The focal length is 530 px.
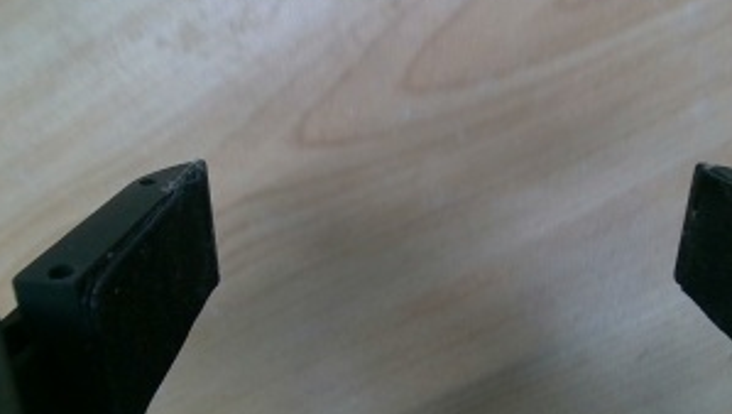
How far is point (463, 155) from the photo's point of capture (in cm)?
12.5

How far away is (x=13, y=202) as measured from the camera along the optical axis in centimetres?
13.7

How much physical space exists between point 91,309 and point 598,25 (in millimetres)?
113

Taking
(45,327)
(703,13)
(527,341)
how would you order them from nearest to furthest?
(45,327) < (703,13) < (527,341)

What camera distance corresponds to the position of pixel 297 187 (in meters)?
0.130

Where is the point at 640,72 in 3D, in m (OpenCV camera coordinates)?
(0.063, -0.031, 0.118)

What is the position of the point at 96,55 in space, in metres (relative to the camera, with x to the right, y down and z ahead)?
(-0.064, -0.036, 0.127)

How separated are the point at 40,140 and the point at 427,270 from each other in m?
0.100

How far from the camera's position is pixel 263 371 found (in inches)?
5.57

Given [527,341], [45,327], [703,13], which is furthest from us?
[527,341]

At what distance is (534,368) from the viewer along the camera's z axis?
0.446ft

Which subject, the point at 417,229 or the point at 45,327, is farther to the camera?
the point at 417,229

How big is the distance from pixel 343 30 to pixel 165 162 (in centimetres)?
5.4

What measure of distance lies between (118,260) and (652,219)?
0.115m

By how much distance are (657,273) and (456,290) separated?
0.163 ft

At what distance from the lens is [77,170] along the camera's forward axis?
0.440 feet

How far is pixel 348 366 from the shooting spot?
0.139 m

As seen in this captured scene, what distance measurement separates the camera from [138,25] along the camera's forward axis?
125 mm

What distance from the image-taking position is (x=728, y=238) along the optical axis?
81mm

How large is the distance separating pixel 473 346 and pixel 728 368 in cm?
6.5

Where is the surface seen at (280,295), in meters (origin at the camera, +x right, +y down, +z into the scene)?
(-0.021, 0.022, 0.137)

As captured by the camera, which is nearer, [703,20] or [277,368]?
[703,20]

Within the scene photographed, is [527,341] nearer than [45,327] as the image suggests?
No
